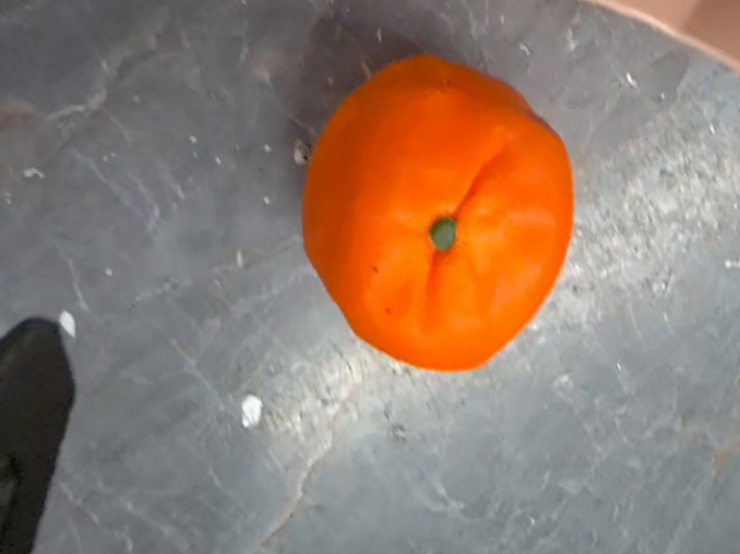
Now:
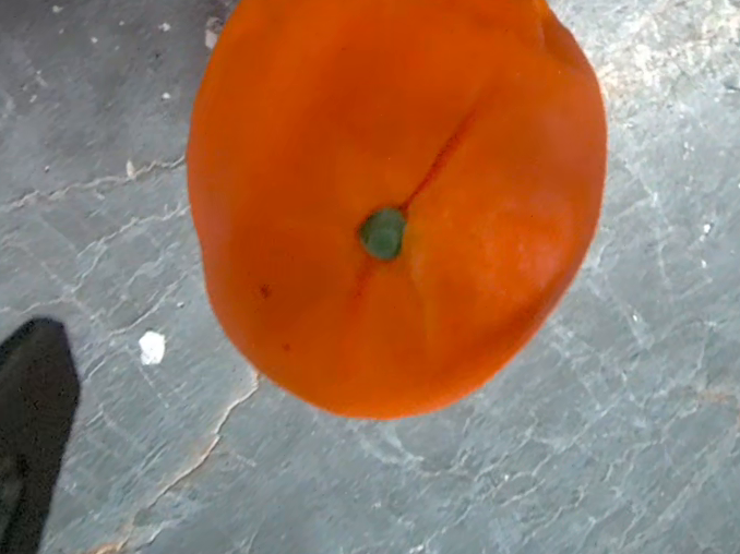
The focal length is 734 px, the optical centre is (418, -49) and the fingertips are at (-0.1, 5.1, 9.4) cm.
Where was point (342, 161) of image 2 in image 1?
[415, 189]
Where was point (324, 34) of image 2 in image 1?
[398, 115]
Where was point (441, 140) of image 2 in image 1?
[472, 176]
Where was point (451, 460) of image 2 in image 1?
[486, 506]
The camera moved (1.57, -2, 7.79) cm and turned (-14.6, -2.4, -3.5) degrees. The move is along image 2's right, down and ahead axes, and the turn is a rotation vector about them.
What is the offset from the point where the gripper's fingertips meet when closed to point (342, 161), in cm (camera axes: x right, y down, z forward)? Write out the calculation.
Same point in image 1: (415, 189)
Lens distortion: small
Without the rotation = (415, 189) rotated by (14.6, 2.4, 3.5) degrees = (437, -5)
Disparity in y = -5 - 161 = -166 px
Pixels from centre = -5 - (-49) = 44 px
Depth = (focal length * move down - pixels from centre * move ahead) / disparity = (734 * (-2) - 44 * 7.79) / (-166) = (-1468 - 342.76) / (-166) = -1810.76 / (-166) = 10.9 cm
Right of the camera: about -1.1 cm
Down from the camera: about 2.9 cm
Offset = (right, down, depth) - fingertips = (-1.1, 2.9, 10.9) - (-0.1, 5.1, 9.4) = (-1.0, -2.2, 1.5) cm
Is that point where the fingertips would close? no
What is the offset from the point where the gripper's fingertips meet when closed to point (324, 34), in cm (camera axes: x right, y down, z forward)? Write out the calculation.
Same point in image 1: (398, 115)
Lens distortion: small, but non-square pixels can throw off triangulation
Depth: about 10.5 cm
Right of the camera = (x - centre x) * depth / focal length = (324 - 418) * 10.5 / 734 = -1.3 cm
Down from the camera = (y - centre y) * depth / focal length = (34 - (-49)) * 10.5 / 734 = 1.2 cm
Offset = (right, down, depth) - fingertips = (-1.3, 1.2, 10.5) - (-0.1, 5.1, 9.4) = (-1.2, -3.9, 1.1) cm
Is that point where the fingertips would close? no
